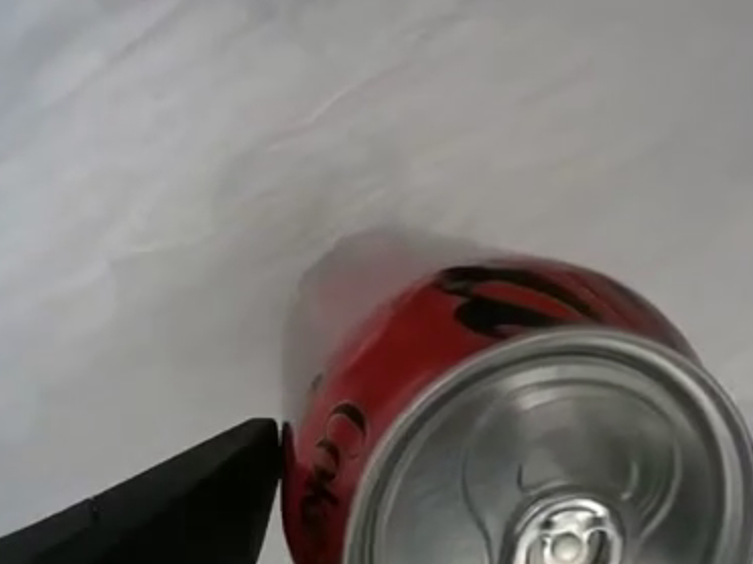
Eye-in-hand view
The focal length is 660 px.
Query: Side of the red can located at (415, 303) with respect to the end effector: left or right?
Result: left
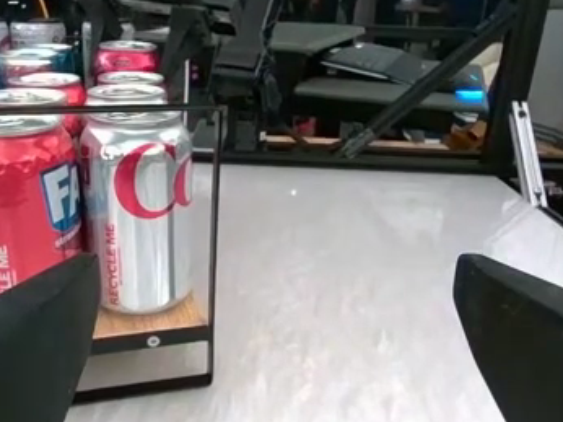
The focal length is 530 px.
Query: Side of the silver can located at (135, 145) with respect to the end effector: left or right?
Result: left
